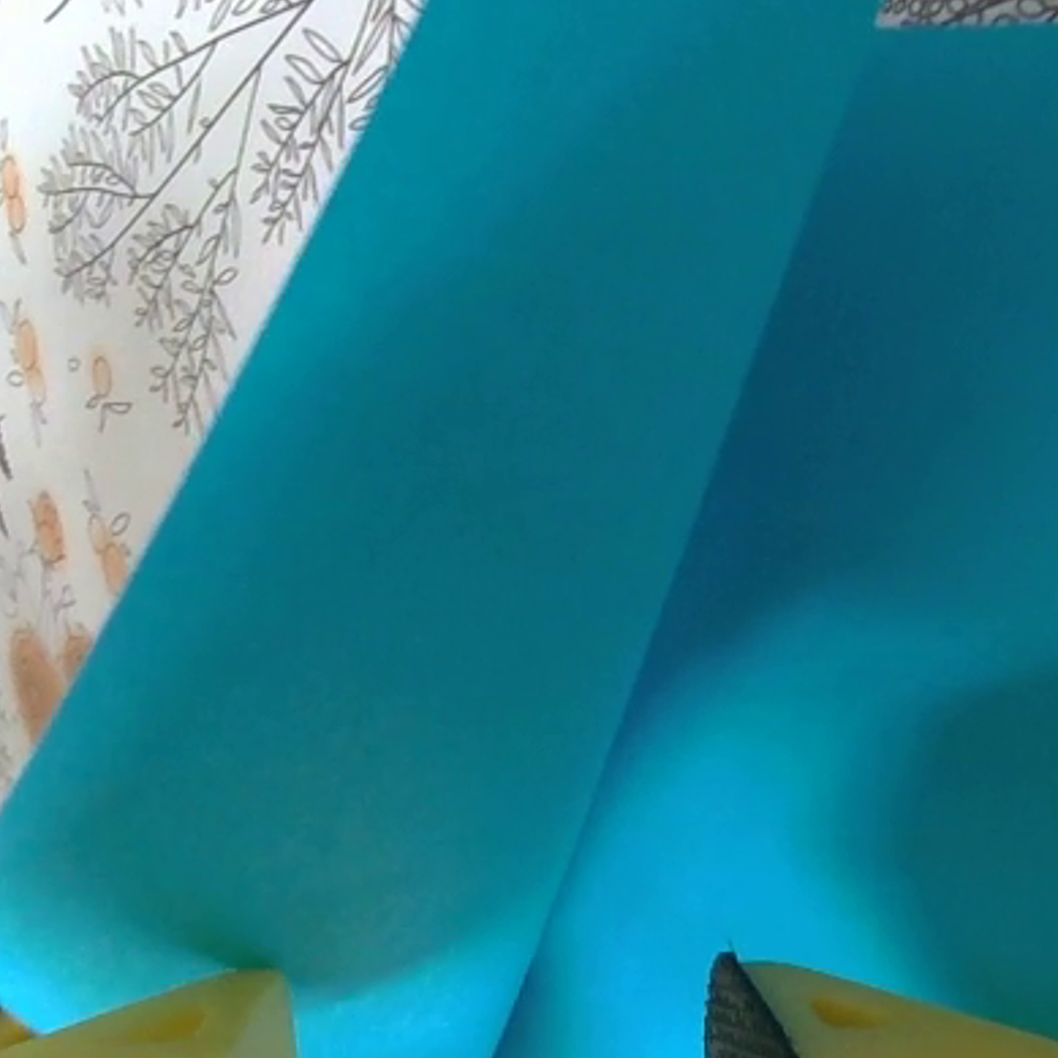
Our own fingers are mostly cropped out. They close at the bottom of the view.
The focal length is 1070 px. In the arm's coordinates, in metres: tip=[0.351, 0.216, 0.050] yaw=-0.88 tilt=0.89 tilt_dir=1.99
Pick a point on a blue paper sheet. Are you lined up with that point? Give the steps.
Blue paper sheet: at (327, 746)
Going straight down, the gripper lands at: (745, 887)
Offset right in the picture ≈ -0.011 m
Offset up in the picture ≈ 0.025 m
Picture right, in the arm's axes = (cos(yaw), sin(yaw)) = (cos(-0.88), sin(-0.88)) = (0.637, -0.771)
Picture up, in the arm's axes = (-sin(yaw), cos(yaw)) = (0.771, 0.637)
Move = offset right × picture right + offset up × picture up = -0.011 × (0.637, -0.771) + 0.025 × (0.771, 0.637) = (0.012, 0.024) m
Target = tip + move = (0.351, 0.216) + (0.012, 0.024) = (0.363, 0.240) m
Distance to move = √(0.012² + 0.024²) = 0.027 m
Lined up (within 0.02 m)? 0.027 ≥ 0.02, so no
